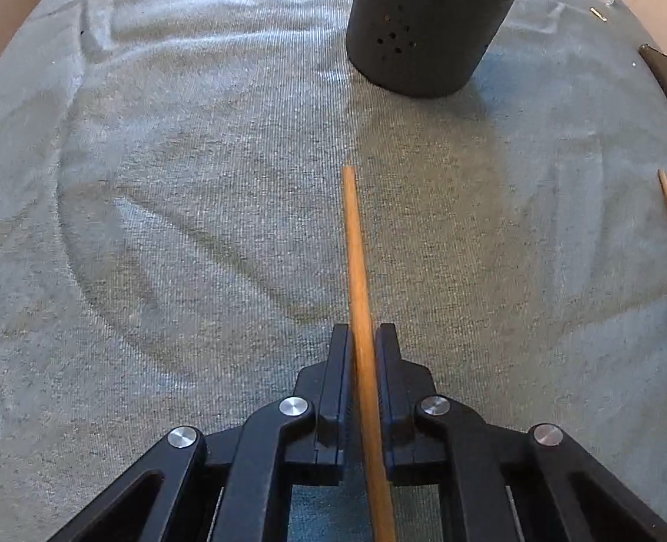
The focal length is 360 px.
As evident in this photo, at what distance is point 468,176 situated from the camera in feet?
0.511

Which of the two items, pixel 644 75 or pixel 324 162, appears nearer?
pixel 324 162

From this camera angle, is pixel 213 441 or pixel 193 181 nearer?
pixel 213 441

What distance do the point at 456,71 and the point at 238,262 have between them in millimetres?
135

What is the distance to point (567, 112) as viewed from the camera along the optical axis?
0.579ft

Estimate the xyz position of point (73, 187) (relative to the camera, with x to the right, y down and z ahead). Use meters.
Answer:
(-0.129, -0.037, 0.140)

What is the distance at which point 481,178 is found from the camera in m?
0.156

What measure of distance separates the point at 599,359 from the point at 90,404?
0.223m

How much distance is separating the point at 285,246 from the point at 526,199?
4.52 inches

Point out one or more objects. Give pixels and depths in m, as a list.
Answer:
- chopstick (355, 248): 0.135 m
- holder (427, 9): 0.114 m

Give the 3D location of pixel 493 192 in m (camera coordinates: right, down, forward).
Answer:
(0.074, -0.036, 0.154)

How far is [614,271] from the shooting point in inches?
5.78

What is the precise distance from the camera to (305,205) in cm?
14.6

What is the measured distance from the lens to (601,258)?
148 millimetres

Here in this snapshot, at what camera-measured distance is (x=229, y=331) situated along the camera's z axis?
0.129 m

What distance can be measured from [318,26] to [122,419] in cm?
22.5

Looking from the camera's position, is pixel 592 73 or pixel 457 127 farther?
pixel 592 73

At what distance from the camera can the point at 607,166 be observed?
16.7 centimetres
